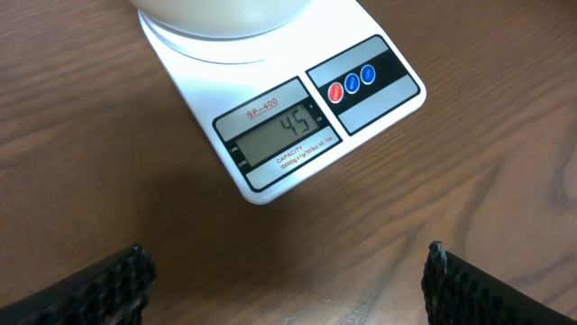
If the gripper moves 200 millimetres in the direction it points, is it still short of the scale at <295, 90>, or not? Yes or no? no
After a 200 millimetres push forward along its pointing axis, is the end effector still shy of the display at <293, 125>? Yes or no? no
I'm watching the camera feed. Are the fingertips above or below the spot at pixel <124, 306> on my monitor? above
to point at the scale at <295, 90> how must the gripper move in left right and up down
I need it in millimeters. right by 4 / up by 29
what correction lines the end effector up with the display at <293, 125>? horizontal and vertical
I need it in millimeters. right by 2 / up by 10
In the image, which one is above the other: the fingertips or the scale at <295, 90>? the scale at <295, 90>
